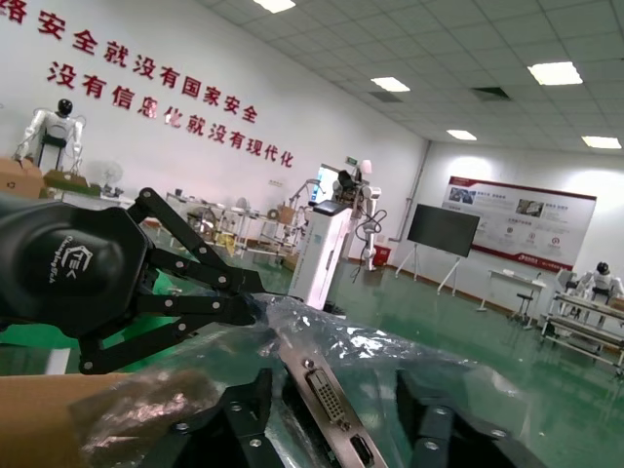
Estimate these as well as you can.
- Euclidean the graphics card located at <328, 393>–the spot at <571, 318> (meters): 6.8
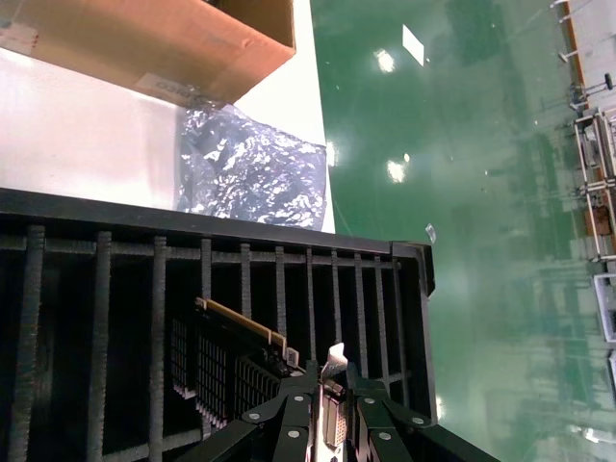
- Euclidean the spot at <530, 219>–the spot at <423, 144> (meters): 2.3
